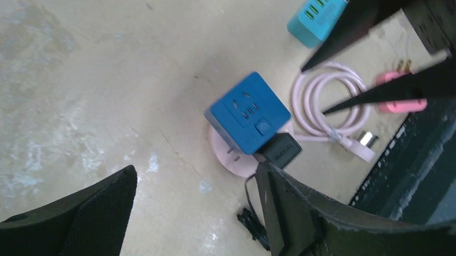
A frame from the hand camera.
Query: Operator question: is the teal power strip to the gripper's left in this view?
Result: nope
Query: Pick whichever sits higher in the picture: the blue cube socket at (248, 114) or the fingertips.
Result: the blue cube socket at (248, 114)
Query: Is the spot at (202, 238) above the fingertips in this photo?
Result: nope
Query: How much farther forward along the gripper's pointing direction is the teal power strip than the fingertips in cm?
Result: approx. 21.5 centimetres
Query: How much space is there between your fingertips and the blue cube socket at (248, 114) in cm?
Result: approx. 9.9 centimetres
